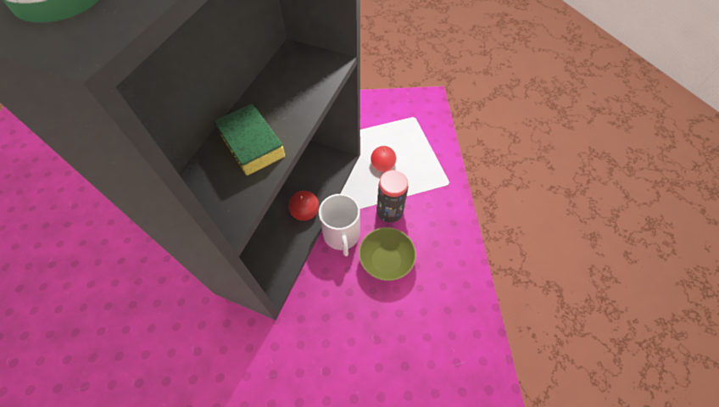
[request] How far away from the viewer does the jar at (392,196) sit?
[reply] Maybe 31.8 in.
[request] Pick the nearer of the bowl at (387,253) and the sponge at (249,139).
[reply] The sponge is closest.
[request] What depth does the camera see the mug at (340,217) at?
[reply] It's roughly 36.1 in from the lens.
